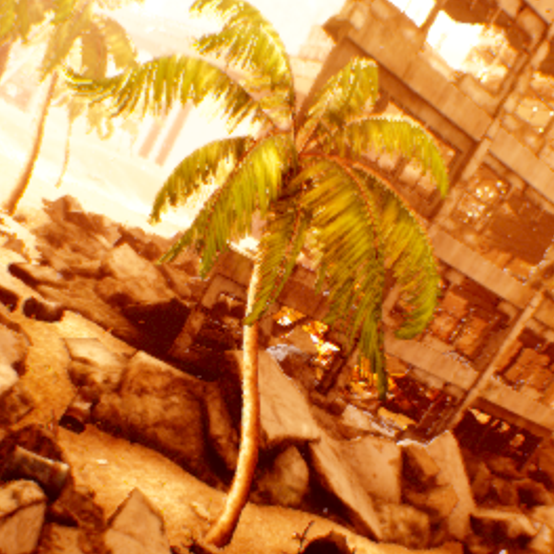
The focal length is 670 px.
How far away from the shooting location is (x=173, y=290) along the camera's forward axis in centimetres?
2264

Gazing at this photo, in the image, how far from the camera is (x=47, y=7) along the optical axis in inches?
1075

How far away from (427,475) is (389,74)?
405 inches

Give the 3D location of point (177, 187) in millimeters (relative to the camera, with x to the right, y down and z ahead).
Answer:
(-1618, -1368, 10990)

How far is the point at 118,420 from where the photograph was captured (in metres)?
14.2

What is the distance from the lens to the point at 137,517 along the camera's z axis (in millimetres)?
9329

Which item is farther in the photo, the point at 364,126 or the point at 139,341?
the point at 139,341

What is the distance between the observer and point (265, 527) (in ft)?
42.1

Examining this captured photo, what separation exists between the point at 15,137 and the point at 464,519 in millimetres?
61438

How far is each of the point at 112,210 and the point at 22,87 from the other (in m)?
22.8

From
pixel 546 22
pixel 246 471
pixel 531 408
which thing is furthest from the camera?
pixel 531 408

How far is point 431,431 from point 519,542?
4.29m

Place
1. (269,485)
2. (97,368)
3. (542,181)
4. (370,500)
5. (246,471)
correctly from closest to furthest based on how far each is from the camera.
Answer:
(246,471) → (269,485) → (97,368) → (370,500) → (542,181)

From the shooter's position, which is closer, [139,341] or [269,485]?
[269,485]

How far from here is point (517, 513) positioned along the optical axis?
63.9ft

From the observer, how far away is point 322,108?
10.5m

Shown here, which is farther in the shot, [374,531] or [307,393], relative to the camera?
[307,393]

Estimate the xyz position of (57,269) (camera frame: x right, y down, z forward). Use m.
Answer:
(-6.57, -0.12, 20.05)

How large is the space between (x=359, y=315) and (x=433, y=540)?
1035 centimetres

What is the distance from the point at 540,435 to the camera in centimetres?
2379

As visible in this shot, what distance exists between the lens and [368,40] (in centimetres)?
1589

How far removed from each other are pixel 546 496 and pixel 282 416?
38.7ft

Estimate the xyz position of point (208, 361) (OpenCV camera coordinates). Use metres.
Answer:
(-1.77, 2.25, 17.00)
